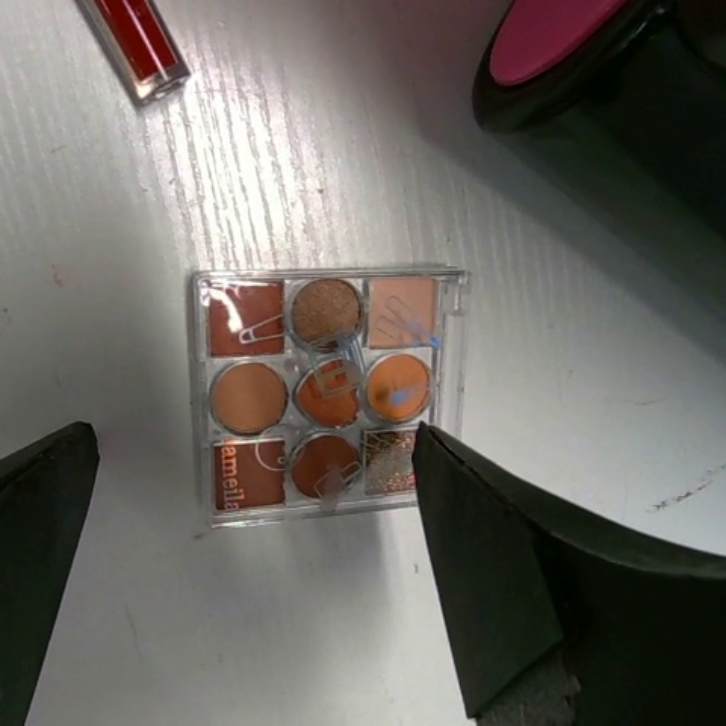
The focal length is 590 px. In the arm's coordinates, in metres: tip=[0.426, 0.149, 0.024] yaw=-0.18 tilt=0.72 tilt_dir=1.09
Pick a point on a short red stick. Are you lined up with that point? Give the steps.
Short red stick: pixel (135, 38)
Going straight down, the gripper lands at: (246, 427)
Offset right in the picture ≈ -0.026 m
Offset up in the picture ≈ 0.091 m
Picture right, in the arm's axes = (cos(yaw), sin(yaw)) = (cos(-0.18), sin(-0.18)) = (0.984, -0.179)
Picture up, in the arm's axes = (-sin(yaw), cos(yaw)) = (0.179, 0.984)
Move = offset right × picture right + offset up × picture up = -0.026 × (0.984, -0.179) + 0.091 × (0.179, 0.984) = (-0.009, 0.094) m
New position = tip + move = (0.426, 0.149) + (-0.009, 0.094) = (0.417, 0.243) m
Distance to move = √((-0.009)² + 0.094²) = 0.094 m
Lined up (within 0.02 m)? 0.094 ≥ 0.02, so no
